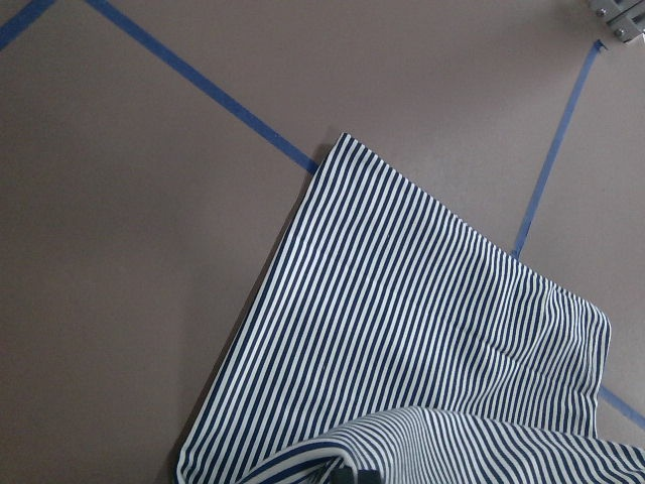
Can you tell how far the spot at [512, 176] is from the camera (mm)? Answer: 430mm
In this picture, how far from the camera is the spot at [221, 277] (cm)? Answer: 31cm
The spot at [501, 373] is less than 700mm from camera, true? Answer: yes
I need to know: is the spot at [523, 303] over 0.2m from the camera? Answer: yes
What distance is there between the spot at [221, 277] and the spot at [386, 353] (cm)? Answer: 13cm
